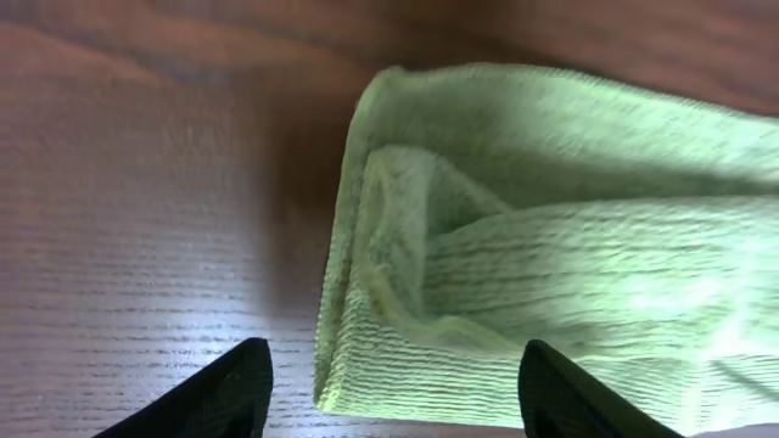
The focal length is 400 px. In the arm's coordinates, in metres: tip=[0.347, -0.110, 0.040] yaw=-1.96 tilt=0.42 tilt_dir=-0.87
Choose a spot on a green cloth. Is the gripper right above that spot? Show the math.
Green cloth: pixel (558, 206)
Going straight down, the gripper lands at: (367, 313)
Error right in the image ≈ 0.069 m
Error up in the image ≈ 0.035 m
Image right, in the arm's axes = (cos(yaw), sin(yaw)) = (cos(-1.96), sin(-1.96)) = (-0.379, -0.925)
Image up, in the arm's axes = (-sin(yaw), cos(yaw)) = (0.925, -0.379)
Move = error right × image right + error up × image up = 0.069 × (-0.379, -0.925) + 0.035 × (0.925, -0.379) = (0.006, -0.077) m
Target = tip + move = (0.347, -0.110) + (0.006, -0.077) = (0.353, -0.187) m
Distance to move = √(0.006² + (-0.077)²) = 0.077 m
Lined up (within 0.02 m)? 0.077 ≥ 0.02, so no
